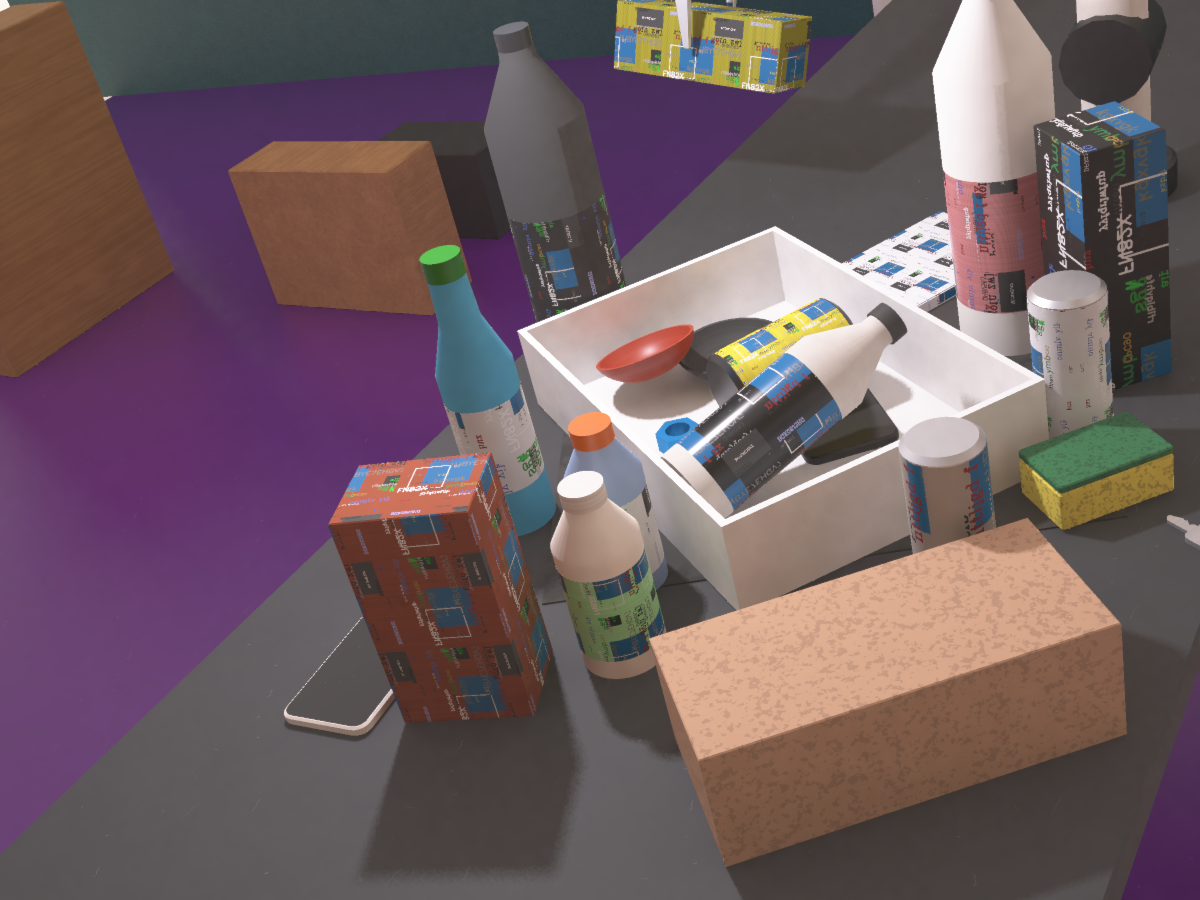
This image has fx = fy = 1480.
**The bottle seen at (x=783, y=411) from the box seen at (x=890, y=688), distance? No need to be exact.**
about 31 cm

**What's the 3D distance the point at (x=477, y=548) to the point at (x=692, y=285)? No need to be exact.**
about 50 cm

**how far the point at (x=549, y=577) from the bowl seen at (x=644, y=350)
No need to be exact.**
about 28 cm

